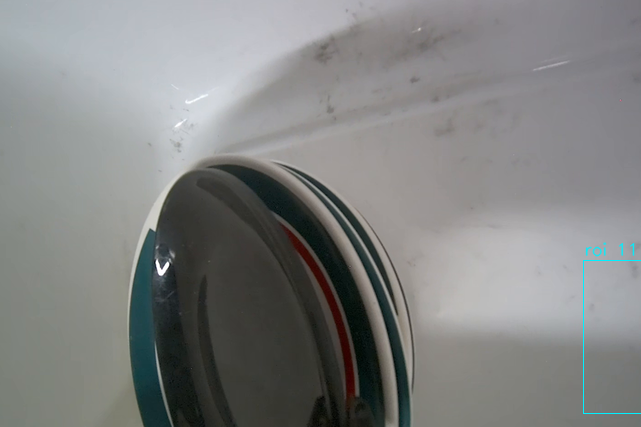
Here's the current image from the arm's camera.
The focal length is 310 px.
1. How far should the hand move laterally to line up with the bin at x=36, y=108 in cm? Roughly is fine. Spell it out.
fifteen centimetres to the left
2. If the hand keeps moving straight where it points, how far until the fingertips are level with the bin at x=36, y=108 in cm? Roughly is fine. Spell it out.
eleven centimetres
